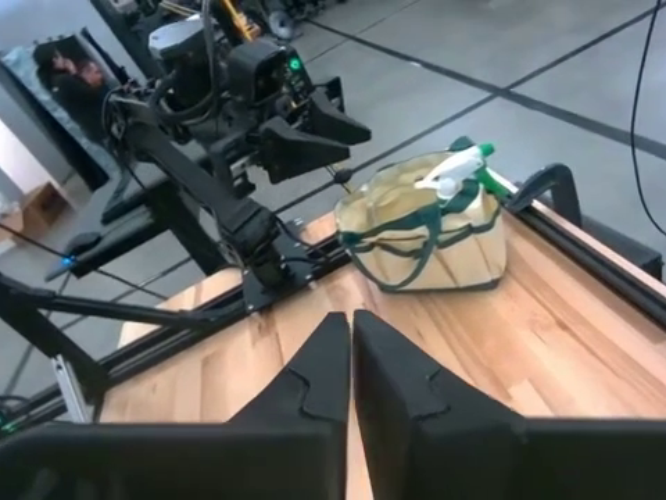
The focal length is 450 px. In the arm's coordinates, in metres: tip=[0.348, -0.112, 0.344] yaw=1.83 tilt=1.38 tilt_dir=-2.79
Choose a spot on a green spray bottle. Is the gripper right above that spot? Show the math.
Green spray bottle: at (457, 170)
Spot straight below the gripper: below the image
Offset right in the image ≈ 0.091 m
Offset up in the image ≈ 0.397 m
Image right, in the arm's axes = (cos(yaw), sin(yaw)) = (cos(1.83), sin(1.83)) = (-0.256, 0.967)
Image up, in the arm's axes = (-sin(yaw), cos(yaw)) = (-0.967, -0.256)
Move = offset right · image right + offset up · image up = 0.091 · (-0.256, 0.967) + 0.397 · (-0.967, -0.256) = (-0.407, -0.014) m
New position = tip + move = (0.348, -0.112) + (-0.407, -0.014) = (-0.059, -0.126) m
Distance to move = √((-0.407)² + (-0.014)²) = 0.407 m
Lined up (within 0.02 m)? 0.407 ≥ 0.02, so no
